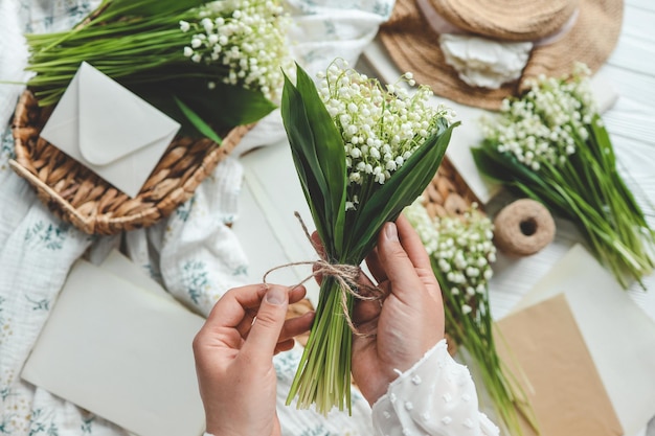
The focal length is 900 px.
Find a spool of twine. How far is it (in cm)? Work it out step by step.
Location: (523, 228)
Edges: (494, 243), (551, 215)
Apparent size = √((551 - 494)² + (243 - 215)²) = 64 px
Real size ≈ 5.8 cm
Depth = focal length × real size / apparent size = 900 × 5.8 / 64 = 81.6 cm
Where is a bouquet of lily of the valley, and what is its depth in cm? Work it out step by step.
Location: (354, 192)
Edges: (319, 409), (373, 79)
Apparent size = √((373 - 319)² + (409 - 79)²) = 334 px
Real size ≈ 23.6 cm
Depth = focal length × real size / apparent size = 900 × 23.6 / 334 = 63.6 cm
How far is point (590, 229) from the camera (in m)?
0.858
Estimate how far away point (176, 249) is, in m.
0.825
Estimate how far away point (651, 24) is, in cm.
92.0
